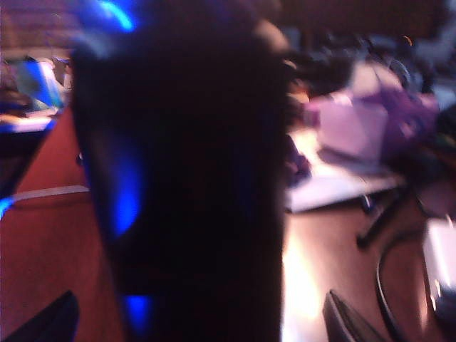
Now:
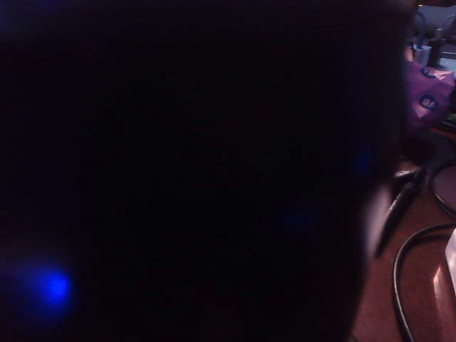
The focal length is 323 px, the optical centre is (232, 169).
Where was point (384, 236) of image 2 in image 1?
[371, 236]
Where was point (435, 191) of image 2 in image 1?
[420, 198]
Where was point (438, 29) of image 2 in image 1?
[431, 62]
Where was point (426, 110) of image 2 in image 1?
[411, 130]
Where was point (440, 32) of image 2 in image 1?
[433, 64]
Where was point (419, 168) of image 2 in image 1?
[408, 182]
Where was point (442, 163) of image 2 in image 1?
[429, 178]
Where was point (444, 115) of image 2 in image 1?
[430, 136]
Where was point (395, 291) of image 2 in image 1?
[377, 277]
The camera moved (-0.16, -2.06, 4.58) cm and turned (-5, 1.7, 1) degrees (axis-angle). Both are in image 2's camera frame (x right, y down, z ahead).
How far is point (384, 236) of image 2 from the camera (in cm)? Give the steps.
Match in image 1: (371, 236)
Lens distortion: small
With the camera's turn undone = (371, 236) rotated by (5, -1.7, -1) degrees = (359, 204)
Disparity in y = 204 − 236 = -32 px
Pixels from centre = 204 − 169 = 35 px
Depth = (focal length × move down − pixels from centre × move ahead) / disparity = (323 × (-2.06) − 35 × 4.58) / (-32) = (-665.38 − 160.3) / (-32) = -825.68 / (-32) = 25.8 cm
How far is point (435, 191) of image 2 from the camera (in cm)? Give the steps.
Match in image 1: (420, 198)
Lens distortion: small
With the camera's turn undone = (420, 198) rotated by (5, -1.7, -1) degrees = (407, 166)
Disparity in x = 407 − 435 = -28 px
Pixels from centre = 407 − 232 = 175 px
Depth = (focal length × move right − pixels from centre × move ahead) / disparity = (323 × (-0.16) − 175 × 4.58) / (-28) = (-51.68 − 801.5) / (-28) = -853.18 / (-28) = 30.5 cm
